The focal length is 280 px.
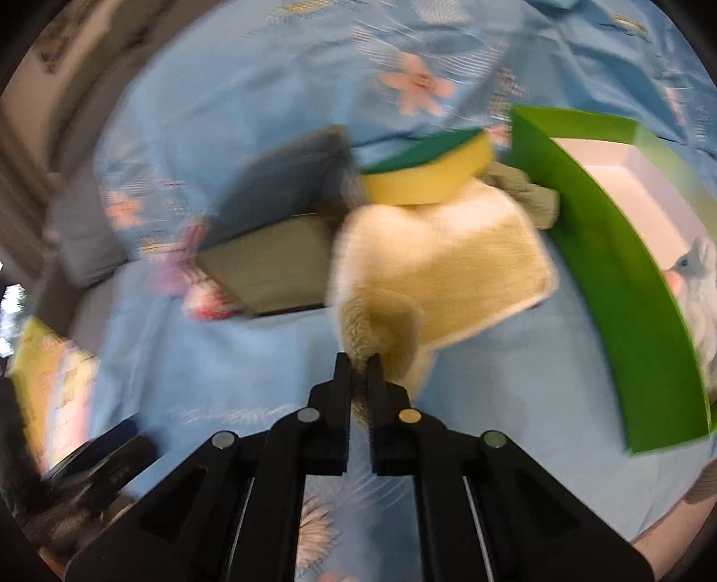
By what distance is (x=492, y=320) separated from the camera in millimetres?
136

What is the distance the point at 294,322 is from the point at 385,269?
0.371 ft

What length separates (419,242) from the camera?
14.9 cm

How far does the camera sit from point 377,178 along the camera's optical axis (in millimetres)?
163

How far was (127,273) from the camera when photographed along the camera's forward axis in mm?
406

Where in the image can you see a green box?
(628,291)

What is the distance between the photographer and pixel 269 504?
43 mm

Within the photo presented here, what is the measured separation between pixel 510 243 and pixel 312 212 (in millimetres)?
115

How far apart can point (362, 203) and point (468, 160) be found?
0.078 metres

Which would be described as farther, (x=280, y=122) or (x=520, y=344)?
(x=280, y=122)

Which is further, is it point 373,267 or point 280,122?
point 280,122

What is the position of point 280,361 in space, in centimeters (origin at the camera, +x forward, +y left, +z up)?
(20.9, 6.3, -5.5)

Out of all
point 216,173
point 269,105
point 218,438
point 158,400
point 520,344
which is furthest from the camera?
point 216,173

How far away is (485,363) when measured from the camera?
15.5 cm

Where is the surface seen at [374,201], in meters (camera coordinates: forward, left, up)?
(0.174, -0.009, 0.060)

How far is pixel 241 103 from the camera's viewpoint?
297mm

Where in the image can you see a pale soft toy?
(695, 278)

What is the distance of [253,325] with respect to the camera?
240 millimetres

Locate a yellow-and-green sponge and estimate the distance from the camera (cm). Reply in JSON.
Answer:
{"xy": [426, 175], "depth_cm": 14.9}

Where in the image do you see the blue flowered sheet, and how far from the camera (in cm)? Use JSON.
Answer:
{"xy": [251, 358], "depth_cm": 22.1}

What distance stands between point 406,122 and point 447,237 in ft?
0.828

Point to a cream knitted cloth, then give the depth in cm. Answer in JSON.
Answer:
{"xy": [448, 269], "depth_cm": 14.4}
